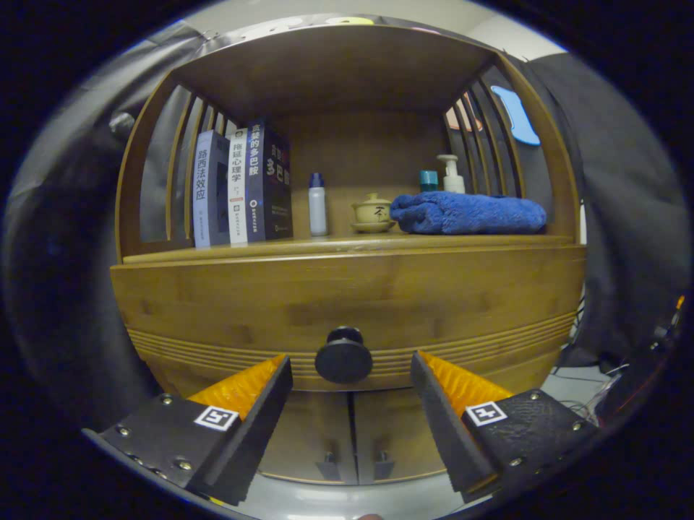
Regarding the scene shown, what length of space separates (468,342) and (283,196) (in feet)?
1.490

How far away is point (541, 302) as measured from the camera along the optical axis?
0.578ft

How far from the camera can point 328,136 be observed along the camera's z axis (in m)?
0.512

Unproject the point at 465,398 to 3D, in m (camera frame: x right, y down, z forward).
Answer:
(0.053, 0.071, 0.079)

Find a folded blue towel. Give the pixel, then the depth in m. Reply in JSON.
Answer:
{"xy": [469, 214], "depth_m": 0.217}

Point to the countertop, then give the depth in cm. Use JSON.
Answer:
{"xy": [348, 244], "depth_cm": 18.4}

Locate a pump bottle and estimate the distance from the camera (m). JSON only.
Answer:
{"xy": [451, 174], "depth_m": 0.436}

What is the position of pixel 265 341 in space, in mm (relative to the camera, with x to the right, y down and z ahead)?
(-71, 80, 186)

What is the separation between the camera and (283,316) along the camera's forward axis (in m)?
0.182

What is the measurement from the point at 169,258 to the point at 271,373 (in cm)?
17.3

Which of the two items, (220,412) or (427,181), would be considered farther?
(427,181)

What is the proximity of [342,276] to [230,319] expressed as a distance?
108 mm

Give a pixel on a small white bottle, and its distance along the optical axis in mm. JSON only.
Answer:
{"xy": [316, 204], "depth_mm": 433}

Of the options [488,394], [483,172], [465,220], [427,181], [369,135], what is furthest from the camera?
[369,135]

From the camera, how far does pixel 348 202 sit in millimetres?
533

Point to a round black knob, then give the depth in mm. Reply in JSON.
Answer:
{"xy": [343, 354], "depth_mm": 145}

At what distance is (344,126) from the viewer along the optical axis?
19.97 inches

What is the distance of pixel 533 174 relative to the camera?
549mm

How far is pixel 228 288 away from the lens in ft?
0.585

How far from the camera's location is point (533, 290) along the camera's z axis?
0.174m

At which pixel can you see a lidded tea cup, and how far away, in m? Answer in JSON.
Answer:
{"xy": [371, 212], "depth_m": 0.420}

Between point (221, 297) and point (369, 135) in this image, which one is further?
point (369, 135)

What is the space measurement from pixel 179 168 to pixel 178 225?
0.117m
